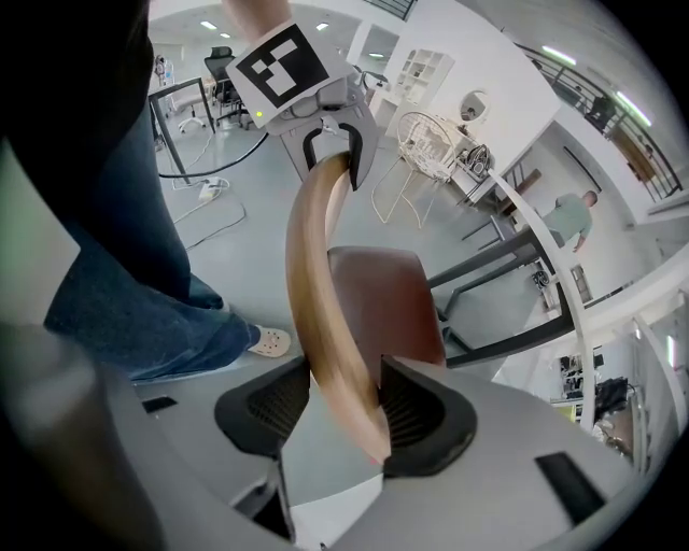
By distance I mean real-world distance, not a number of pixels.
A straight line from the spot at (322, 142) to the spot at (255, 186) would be 107 centimeters long.
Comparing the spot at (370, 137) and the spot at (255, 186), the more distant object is the spot at (255, 186).
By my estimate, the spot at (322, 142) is 147 centimeters from the camera.
